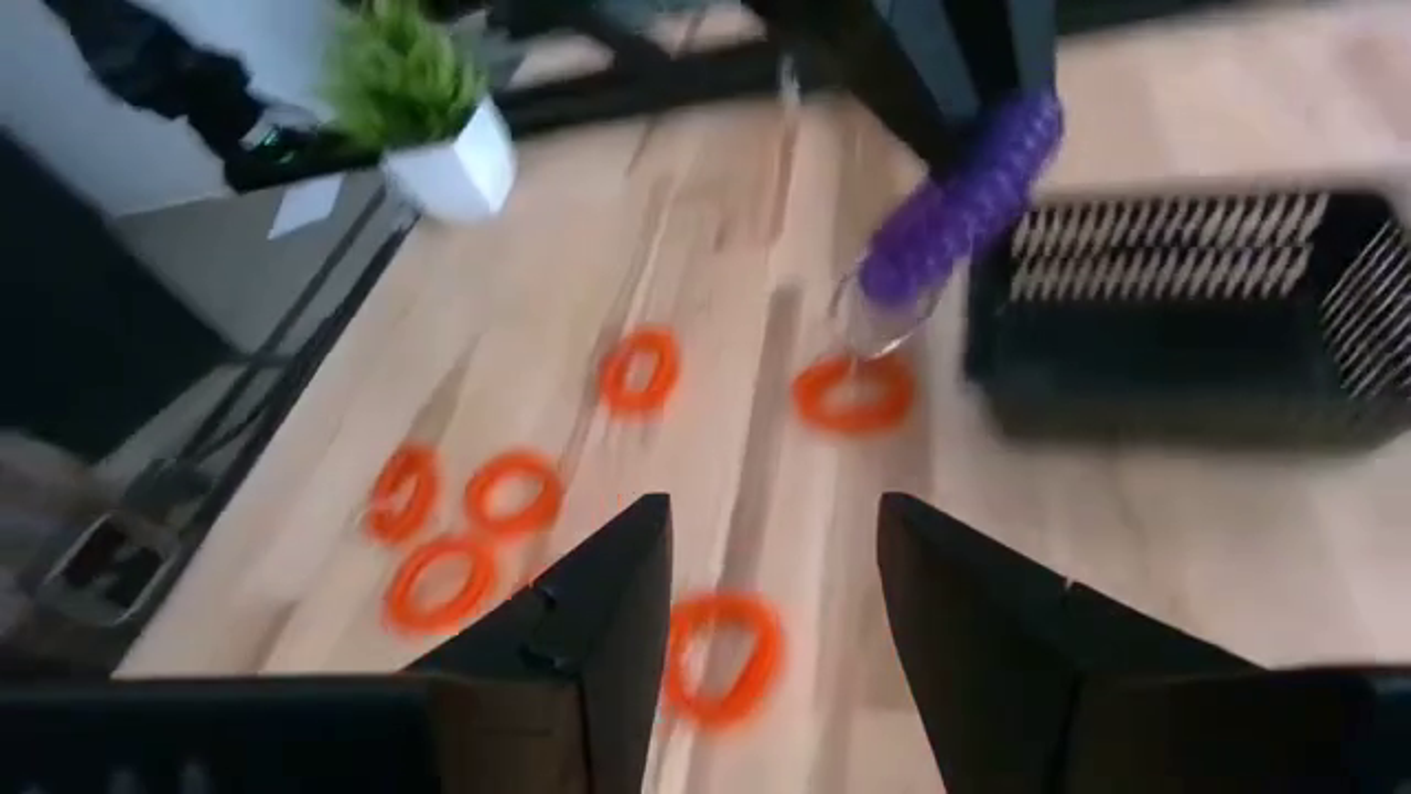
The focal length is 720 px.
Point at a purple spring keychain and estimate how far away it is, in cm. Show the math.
Location: (957, 212)
Edges: (946, 181), (999, 234)
Size in pixels = sqrt((999 - 946)^2 + (234 - 181)^2) = 75 px
Actual size ≈ 1.2 cm
Distance from the camera = focal length * actual size / size in pixels = 720 * 1.2 / 75 = 11.5 cm
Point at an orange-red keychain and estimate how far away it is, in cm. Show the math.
Location: (722, 607)
Edges: (716, 729), (732, 594)
Size in pixels = sqrt((732 - 716)^2 + (729 - 594)^2) = 136 px
Actual size ≈ 5.2 cm
Distance from the camera = focal length * actual size / size in pixels = 720 * 5.2 / 136 = 27.5 cm
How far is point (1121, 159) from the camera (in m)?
0.408
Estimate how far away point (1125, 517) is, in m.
0.276
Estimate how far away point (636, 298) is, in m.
0.446
